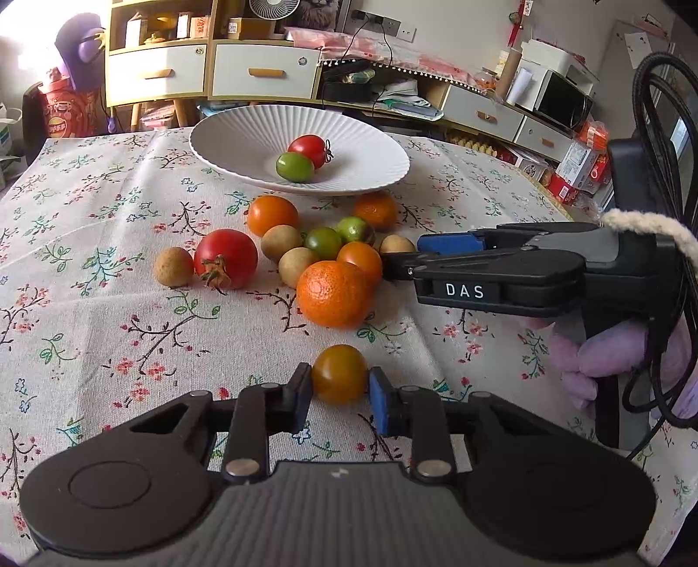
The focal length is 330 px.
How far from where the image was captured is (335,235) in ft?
0.713

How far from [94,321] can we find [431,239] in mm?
235

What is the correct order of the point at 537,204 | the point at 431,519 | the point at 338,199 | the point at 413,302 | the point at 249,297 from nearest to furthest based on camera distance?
the point at 431,519
the point at 249,297
the point at 413,302
the point at 338,199
the point at 537,204

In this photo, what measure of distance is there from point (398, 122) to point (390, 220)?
45.45 inches

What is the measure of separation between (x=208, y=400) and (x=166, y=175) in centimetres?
25.5

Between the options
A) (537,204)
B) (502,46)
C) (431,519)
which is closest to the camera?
(431,519)

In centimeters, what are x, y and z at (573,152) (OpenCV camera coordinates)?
(134.5, -83.6, 136.3)

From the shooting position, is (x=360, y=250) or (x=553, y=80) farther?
(x=553, y=80)

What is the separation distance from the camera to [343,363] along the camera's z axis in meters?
0.144

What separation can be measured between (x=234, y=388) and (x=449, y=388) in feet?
0.389

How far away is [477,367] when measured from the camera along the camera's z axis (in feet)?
0.621

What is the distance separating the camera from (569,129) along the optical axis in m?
1.266

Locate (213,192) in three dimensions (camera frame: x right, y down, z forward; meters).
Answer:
(-0.106, -0.090, 0.251)

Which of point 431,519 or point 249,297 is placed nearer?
point 431,519

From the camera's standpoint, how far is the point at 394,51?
0.959 meters

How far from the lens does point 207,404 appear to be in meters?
0.088

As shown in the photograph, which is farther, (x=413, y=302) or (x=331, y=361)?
(x=413, y=302)

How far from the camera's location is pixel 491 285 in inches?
5.09

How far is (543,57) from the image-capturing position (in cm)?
100.2

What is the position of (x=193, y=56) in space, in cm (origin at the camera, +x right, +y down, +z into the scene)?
(-48.1, -80.0, 76.8)

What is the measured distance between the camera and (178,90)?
847 millimetres

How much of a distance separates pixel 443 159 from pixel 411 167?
8.3cm

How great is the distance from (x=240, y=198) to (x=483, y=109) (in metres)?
1.376
